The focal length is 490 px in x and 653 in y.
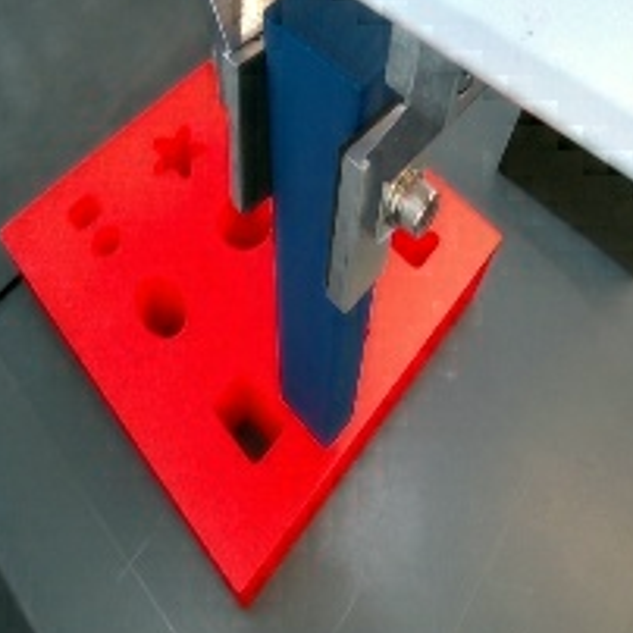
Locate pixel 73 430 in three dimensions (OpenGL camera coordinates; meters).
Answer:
(-0.156, -0.055, -0.300)

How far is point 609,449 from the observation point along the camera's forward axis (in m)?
0.328

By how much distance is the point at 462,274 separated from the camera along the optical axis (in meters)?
0.311

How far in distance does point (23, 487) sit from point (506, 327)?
32.9 centimetres

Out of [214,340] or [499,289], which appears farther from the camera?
[499,289]

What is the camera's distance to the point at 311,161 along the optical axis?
5.37 inches

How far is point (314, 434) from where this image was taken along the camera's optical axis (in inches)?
9.68

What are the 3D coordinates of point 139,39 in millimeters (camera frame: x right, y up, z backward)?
(-140, 164, -377)

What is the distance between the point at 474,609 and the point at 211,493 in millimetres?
157

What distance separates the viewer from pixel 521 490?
311 mm

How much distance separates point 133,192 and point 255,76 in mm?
213

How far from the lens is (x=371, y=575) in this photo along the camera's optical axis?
28.3 cm

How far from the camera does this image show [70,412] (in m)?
0.305

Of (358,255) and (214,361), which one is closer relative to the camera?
(358,255)

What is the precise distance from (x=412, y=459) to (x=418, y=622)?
7.1cm

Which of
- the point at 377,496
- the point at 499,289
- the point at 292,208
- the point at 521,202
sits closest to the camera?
the point at 292,208

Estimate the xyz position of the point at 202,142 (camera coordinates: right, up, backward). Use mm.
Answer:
(-80, 91, -339)

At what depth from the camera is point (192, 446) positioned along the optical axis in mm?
252

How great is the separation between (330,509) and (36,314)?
0.746 feet

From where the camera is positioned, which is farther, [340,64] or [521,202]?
[521,202]

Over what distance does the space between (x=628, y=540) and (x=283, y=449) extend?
21.3 cm

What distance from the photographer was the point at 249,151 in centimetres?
14.4

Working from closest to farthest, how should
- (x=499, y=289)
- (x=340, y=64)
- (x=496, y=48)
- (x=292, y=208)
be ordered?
(x=496, y=48) → (x=340, y=64) → (x=292, y=208) → (x=499, y=289)
